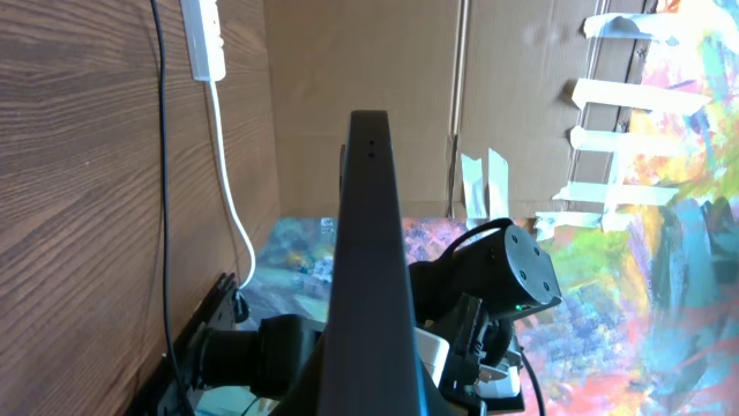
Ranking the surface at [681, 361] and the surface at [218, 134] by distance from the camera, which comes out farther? The surface at [681, 361].
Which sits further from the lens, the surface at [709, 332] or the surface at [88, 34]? The surface at [709, 332].
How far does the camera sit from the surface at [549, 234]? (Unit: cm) About 102.2cm.
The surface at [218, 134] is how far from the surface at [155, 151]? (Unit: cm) About 15.4cm.
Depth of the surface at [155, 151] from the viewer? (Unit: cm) About 39.4cm.
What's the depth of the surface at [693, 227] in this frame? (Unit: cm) About 103.6cm.
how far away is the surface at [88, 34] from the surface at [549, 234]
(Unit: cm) About 103.8cm.
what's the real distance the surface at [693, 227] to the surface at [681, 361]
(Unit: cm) About 46.9cm.
